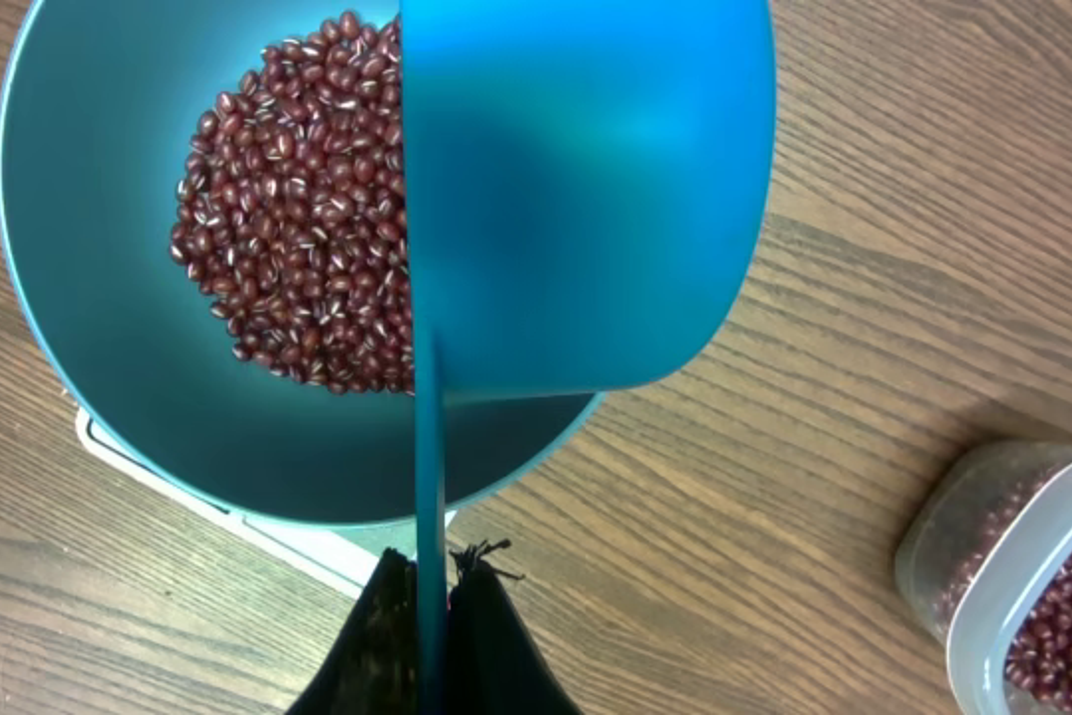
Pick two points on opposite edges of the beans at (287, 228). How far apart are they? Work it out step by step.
True span ≈ 10.7 cm
Edge pixels: (280, 43), (294, 380)
Span in pixels = √((294 − 280)² + (380 − 43)²) = 337 px
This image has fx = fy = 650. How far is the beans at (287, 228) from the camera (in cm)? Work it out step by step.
Distance from the camera = focal length × true span ÷ span in pixels = 650 × 10.7 ÷ 337 = 20.6 cm
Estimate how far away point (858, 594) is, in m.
0.272
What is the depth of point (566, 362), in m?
0.100
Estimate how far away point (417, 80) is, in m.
0.089
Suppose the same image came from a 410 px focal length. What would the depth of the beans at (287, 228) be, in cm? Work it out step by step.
Distance from the camera = focal length × true span ÷ span in pixels = 410 × 10.7 ÷ 337 = 13.0 cm
